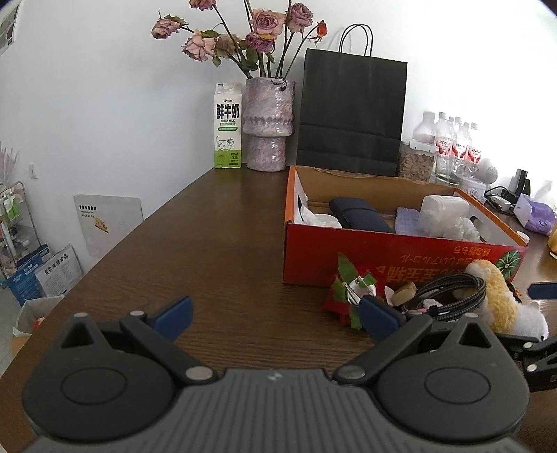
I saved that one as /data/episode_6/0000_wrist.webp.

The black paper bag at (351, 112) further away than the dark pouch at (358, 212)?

yes

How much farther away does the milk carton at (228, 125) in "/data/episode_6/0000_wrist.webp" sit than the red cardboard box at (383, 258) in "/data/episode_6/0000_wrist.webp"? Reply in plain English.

The milk carton at (228, 125) in "/data/episode_6/0000_wrist.webp" sits deeper in the scene than the red cardboard box at (383, 258) in "/data/episode_6/0000_wrist.webp", by 39.0 cm.

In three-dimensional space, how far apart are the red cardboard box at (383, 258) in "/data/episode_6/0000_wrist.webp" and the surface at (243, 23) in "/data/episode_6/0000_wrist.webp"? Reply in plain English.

Straight-line distance, the red cardboard box at (383, 258) in "/data/episode_6/0000_wrist.webp" to the surface at (243, 23) in "/data/episode_6/0000_wrist.webp": 74.1 cm.

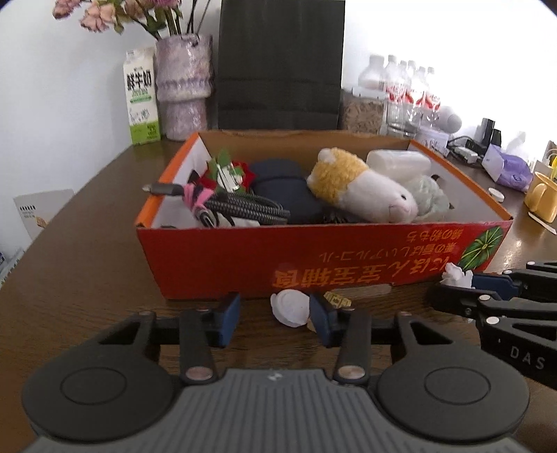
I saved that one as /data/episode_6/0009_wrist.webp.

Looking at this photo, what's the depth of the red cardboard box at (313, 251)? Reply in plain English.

The camera sees the red cardboard box at (313, 251) at a depth of 16.7 cm.

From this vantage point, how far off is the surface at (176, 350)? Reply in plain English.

The surface at (176, 350) sits 15.8 cm from the camera.

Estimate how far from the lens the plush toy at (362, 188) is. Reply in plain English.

From the viewpoint of this photo, the plush toy at (362, 188) is 24.1 cm away.

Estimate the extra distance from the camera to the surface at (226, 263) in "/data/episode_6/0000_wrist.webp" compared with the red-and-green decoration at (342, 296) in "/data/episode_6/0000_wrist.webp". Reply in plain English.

The front-to-back separation from the red-and-green decoration at (342, 296) in "/data/episode_6/0000_wrist.webp" back to the surface at (226, 263) in "/data/episode_6/0000_wrist.webp" is 8.2 cm.

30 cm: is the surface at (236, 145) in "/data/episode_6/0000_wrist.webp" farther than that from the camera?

yes

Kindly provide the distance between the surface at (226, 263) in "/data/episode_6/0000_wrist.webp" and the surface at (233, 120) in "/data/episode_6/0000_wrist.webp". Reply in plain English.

The surface at (233, 120) in "/data/episode_6/0000_wrist.webp" lies at a distance from the surface at (226, 263) in "/data/episode_6/0000_wrist.webp" of about 46.4 cm.

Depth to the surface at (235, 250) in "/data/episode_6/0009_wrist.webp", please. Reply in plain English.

The surface at (235, 250) in "/data/episode_6/0009_wrist.webp" has a depth from the camera of 16.1 cm.

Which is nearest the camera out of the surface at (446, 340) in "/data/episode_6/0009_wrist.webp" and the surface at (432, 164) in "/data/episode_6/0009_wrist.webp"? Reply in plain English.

For the surface at (446, 340) in "/data/episode_6/0009_wrist.webp" versus the surface at (432, 164) in "/data/episode_6/0009_wrist.webp", closer to the camera is the surface at (446, 340) in "/data/episode_6/0009_wrist.webp".

